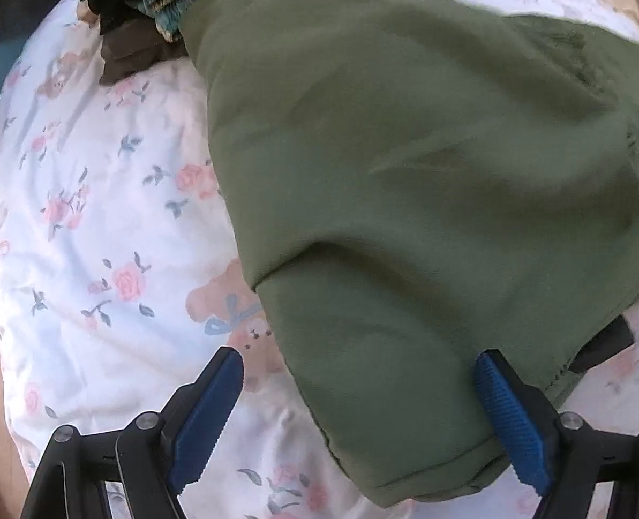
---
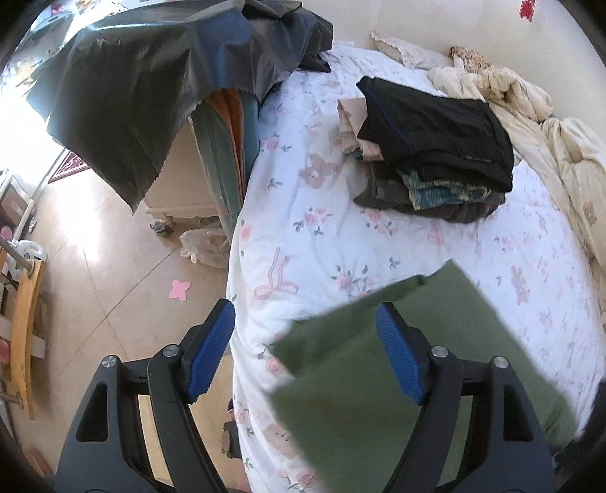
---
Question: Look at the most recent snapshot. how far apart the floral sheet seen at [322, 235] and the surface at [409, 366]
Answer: Approximately 8.8 inches.

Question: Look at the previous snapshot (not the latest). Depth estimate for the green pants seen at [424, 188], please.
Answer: Approximately 4.5 inches.

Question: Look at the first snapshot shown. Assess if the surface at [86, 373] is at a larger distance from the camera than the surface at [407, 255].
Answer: Yes.

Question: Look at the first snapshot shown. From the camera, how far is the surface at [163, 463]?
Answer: Approximately 2.3 inches.

